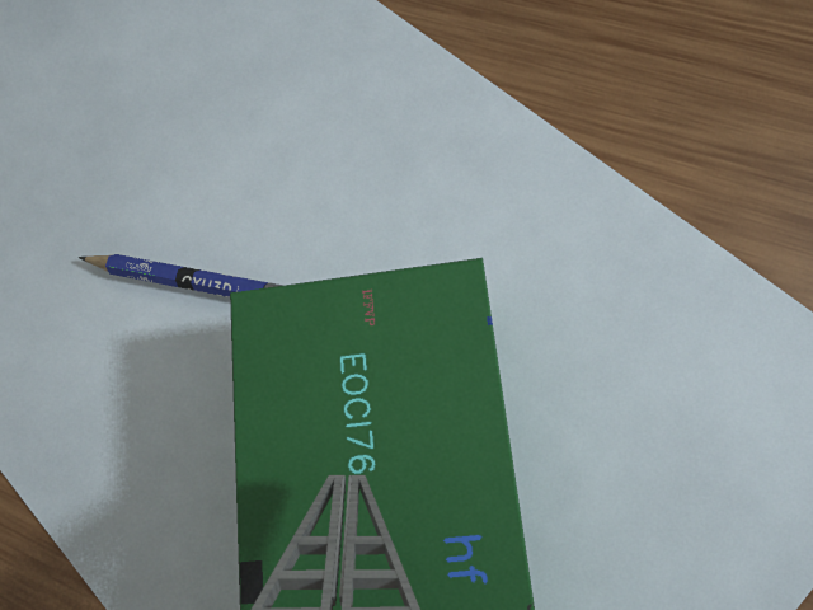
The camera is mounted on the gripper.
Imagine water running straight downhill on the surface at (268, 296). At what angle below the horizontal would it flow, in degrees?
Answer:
1
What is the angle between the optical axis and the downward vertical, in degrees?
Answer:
15
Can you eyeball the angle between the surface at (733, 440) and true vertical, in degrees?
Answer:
90
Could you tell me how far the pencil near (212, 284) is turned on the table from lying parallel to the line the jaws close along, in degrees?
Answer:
12
